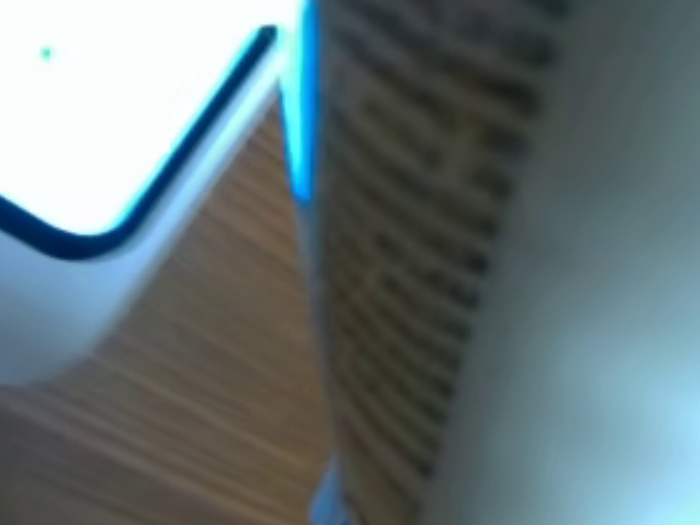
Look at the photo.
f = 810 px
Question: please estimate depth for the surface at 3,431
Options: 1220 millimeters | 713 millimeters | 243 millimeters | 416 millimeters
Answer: 243 millimeters

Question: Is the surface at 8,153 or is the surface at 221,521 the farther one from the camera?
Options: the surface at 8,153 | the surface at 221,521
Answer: the surface at 221,521

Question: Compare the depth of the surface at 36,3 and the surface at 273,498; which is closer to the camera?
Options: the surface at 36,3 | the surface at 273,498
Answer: the surface at 36,3

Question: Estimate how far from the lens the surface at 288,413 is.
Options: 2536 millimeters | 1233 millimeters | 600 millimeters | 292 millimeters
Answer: 292 millimeters

